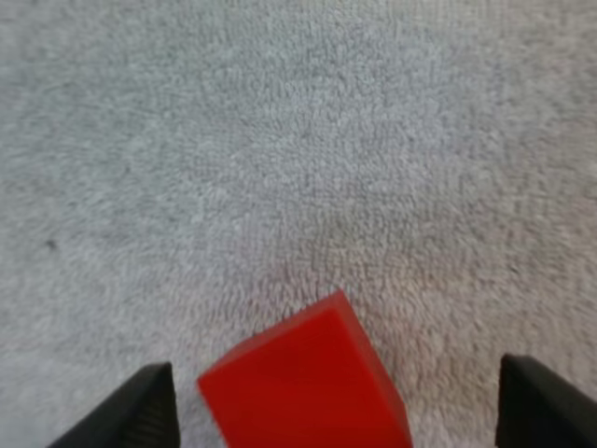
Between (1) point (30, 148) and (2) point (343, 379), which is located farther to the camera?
(1) point (30, 148)

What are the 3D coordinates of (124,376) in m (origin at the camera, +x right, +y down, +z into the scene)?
(-0.055, 0.044, 0.176)

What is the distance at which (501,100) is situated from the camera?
0.168 meters

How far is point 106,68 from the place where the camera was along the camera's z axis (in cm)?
17.5

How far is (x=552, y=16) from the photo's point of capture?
16.7cm

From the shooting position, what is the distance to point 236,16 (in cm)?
17.2

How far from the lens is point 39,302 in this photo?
0.177 m

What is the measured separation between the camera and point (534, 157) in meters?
0.167

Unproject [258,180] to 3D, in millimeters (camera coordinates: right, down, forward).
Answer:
(-14, -16, 172)

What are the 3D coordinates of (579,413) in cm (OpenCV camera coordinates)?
(4.0, 2.6, 8.3)

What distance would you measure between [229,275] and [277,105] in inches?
2.12

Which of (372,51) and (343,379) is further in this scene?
(372,51)

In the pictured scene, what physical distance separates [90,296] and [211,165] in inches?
2.15

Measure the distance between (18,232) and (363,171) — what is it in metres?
0.108

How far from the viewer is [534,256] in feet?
0.549

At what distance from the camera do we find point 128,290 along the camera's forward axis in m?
0.175

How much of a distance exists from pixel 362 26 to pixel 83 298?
0.118 metres

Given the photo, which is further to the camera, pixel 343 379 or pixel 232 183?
pixel 232 183

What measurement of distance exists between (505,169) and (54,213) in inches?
5.38

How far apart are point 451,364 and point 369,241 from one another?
0.044 m

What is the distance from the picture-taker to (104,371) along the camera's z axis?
0.176 meters
